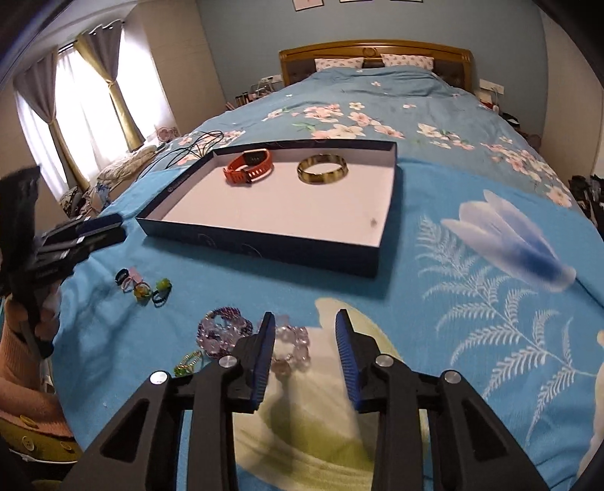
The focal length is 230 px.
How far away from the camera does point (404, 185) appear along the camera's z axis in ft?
0.735

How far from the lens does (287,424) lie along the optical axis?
0.105 metres

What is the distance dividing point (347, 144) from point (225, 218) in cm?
17.7

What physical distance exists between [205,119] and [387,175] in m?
2.797

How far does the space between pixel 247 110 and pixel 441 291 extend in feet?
4.522

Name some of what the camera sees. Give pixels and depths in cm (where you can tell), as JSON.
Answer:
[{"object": "gold-and-black bangle", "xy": [321, 169]}, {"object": "clear pink bead bracelet", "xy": [297, 344]}, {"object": "green-gold trinket", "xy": [187, 365], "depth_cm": 13.8}, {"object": "shallow dark-blue tray", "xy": [263, 245], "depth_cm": 17.7}, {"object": "purple bead bracelet", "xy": [222, 329]}, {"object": "orange watch", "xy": [248, 165]}]

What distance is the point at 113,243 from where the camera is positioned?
162 mm

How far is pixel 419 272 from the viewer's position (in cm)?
15.5

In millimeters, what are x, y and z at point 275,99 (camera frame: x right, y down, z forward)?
(-178, -1019, 1190)

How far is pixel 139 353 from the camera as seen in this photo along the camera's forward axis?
0.148 metres

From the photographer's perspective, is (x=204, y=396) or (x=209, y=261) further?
(x=209, y=261)

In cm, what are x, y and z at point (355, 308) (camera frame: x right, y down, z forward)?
(3.4, 3.0, 14.7)

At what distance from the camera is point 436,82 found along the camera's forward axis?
3.484ft

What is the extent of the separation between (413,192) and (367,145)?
0.091 metres

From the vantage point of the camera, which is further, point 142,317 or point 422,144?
point 422,144

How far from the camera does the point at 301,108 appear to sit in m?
0.701

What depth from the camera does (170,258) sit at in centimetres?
22.0

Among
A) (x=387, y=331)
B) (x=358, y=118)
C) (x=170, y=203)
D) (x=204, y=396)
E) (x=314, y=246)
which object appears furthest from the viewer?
(x=358, y=118)
